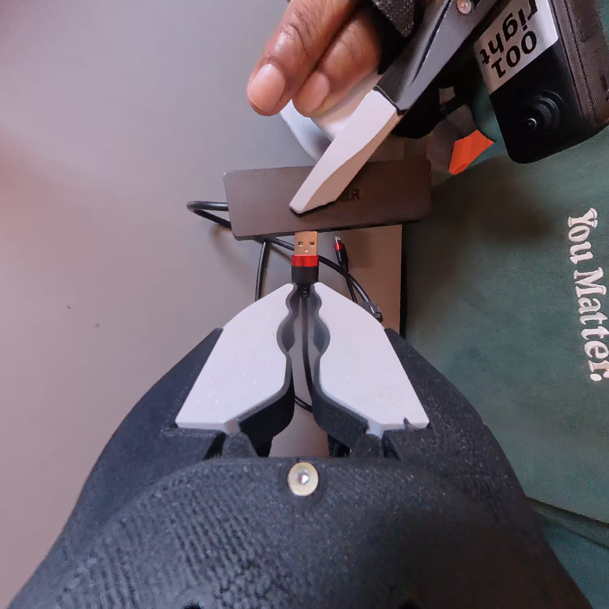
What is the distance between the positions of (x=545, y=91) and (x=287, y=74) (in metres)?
0.141

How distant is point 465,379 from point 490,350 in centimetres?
3.5

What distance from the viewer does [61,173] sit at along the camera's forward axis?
0.420 feet

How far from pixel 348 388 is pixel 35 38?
0.212m

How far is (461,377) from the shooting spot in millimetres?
243

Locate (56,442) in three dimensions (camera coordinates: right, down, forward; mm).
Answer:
(-125, 69, 128)

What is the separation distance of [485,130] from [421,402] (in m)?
0.195

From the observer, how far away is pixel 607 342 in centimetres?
18.2

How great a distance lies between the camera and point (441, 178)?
0.296 m

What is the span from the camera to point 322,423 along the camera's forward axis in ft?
0.248

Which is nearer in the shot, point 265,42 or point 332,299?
point 332,299

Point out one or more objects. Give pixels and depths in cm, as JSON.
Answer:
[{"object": "black hub", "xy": [263, 201], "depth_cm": 12.4}, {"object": "grey table", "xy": [99, 165], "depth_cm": 13.6}]

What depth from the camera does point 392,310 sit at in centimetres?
26.9

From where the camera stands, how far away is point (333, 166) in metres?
0.110

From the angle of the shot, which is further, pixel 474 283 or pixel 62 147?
pixel 474 283

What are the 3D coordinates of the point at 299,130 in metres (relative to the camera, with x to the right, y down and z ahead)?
(-0.003, -0.100, 0.147)

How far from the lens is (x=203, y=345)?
87mm

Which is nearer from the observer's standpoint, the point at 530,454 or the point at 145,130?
the point at 145,130
